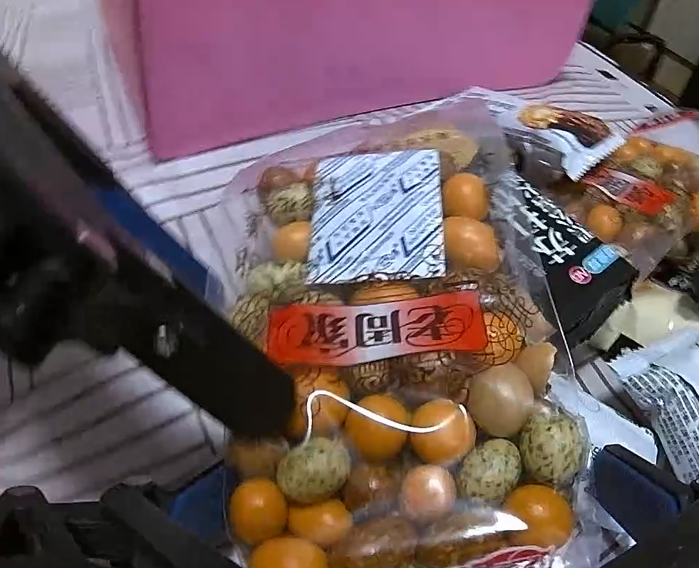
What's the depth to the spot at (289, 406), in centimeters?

12.8 cm.

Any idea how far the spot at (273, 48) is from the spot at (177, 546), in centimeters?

Straight line: 22.7 cm.

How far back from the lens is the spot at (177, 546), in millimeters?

Close to 69 mm.

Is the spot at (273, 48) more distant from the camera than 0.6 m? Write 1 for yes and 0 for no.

0

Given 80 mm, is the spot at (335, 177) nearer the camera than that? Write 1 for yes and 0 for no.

0

